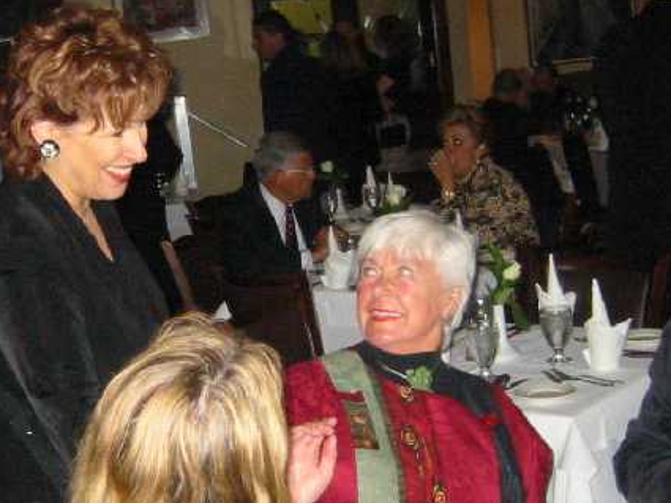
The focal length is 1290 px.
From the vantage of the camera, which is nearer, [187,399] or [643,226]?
[187,399]

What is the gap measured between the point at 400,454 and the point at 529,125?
8050mm

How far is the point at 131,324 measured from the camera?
2.25 m

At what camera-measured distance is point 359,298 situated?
269 centimetres

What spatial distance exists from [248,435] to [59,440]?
0.75 m

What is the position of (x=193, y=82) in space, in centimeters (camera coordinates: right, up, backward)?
(-126, 149, -1135)

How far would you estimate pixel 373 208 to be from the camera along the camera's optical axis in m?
6.93

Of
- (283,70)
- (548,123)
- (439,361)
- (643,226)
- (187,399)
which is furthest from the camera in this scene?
(548,123)

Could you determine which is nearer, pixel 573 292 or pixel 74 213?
pixel 74 213

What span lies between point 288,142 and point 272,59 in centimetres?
284

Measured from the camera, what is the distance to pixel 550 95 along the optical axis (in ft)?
38.2

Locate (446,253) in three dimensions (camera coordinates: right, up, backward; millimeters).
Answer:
(226, -4, -2697)

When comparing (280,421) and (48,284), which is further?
(48,284)

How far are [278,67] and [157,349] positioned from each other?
7.21m

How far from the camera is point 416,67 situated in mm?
13657

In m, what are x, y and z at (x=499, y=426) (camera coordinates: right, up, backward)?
(0.31, -0.33, -2.44)

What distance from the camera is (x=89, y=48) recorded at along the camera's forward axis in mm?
2236

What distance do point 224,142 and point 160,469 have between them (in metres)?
10.1

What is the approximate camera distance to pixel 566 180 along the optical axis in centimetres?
937

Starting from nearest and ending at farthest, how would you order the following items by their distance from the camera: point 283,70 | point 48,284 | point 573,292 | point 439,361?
point 48,284 < point 439,361 < point 573,292 < point 283,70

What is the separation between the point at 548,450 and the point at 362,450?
39 cm

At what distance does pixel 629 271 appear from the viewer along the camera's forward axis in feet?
14.4

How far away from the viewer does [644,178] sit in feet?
16.3
